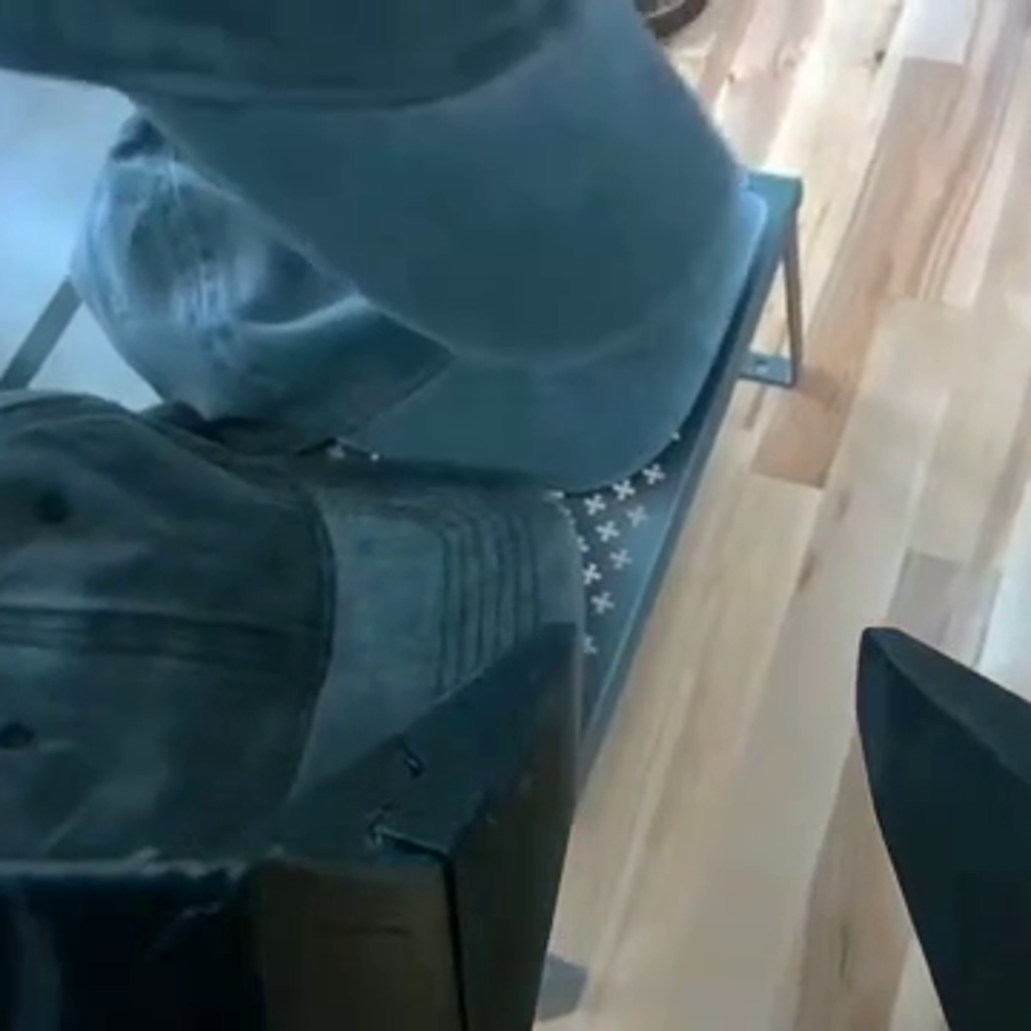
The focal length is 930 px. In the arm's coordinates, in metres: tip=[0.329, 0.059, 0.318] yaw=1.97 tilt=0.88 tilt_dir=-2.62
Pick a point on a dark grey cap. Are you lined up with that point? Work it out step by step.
Dark grey cap: at (30, 599)
Going straight down, the gripper lands at: (784, 947)
Offset right in the picture ≈ -0.190 m
Offset up in the picture ≈ 0.068 m
Picture right, in the arm's axes = (cos(yaw), sin(yaw)) = (cos(1.97), sin(1.97)) = (-0.389, 0.921)
Picture up, in the arm's axes = (-sin(yaw), cos(yaw)) = (-0.921, -0.389)
Move = offset right * picture right + offset up * picture up = -0.190 * (-0.389, 0.921) + 0.068 * (-0.921, -0.389) = (0.011, -0.201) m
Target = tip + move = (0.329, 0.059) + (0.011, -0.201) = (0.340, -0.142) m
Length of the move = sqrt(0.011^2 + (-0.201)^2) = 0.201 m
Lined up (within 0.02 m)? 0.201 >= 0.02, so no
